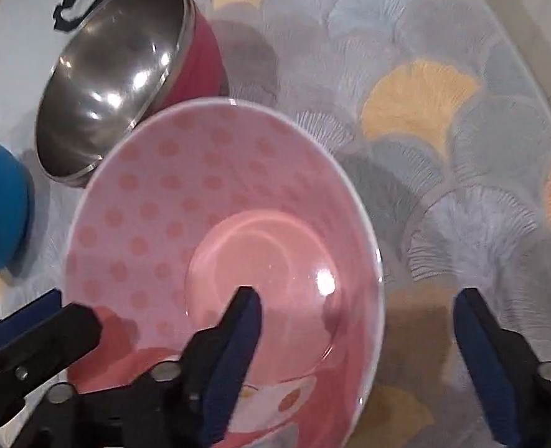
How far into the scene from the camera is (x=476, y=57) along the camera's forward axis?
0.503 feet

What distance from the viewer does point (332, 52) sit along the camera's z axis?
188 mm

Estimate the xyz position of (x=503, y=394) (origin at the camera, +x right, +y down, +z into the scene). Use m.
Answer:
(0.050, 0.041, 0.070)

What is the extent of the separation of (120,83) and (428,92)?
17.9cm

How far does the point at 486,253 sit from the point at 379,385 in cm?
7.2

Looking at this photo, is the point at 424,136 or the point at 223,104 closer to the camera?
the point at 223,104

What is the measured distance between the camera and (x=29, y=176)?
0.299 m

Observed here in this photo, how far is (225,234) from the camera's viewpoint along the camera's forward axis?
0.193m

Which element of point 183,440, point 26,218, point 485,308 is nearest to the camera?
point 183,440

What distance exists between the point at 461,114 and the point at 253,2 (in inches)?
6.03

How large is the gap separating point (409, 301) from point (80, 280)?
14.5 cm

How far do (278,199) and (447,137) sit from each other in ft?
0.266

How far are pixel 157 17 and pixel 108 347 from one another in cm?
16.8

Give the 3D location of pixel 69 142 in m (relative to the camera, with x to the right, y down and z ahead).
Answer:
(-0.125, -0.045, 0.203)

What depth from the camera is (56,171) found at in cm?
18.2

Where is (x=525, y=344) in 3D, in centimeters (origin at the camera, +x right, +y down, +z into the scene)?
(6.2, 3.2, 7.9)

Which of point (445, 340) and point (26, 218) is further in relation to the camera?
point (26, 218)

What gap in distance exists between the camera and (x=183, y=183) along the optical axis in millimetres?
170

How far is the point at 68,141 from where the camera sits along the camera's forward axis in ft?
0.666

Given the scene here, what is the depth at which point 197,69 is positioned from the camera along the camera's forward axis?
16.3cm

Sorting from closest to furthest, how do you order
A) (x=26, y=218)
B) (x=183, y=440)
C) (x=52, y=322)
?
(x=183, y=440), (x=52, y=322), (x=26, y=218)

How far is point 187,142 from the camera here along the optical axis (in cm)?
15.3

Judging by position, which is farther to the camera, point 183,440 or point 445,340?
point 445,340
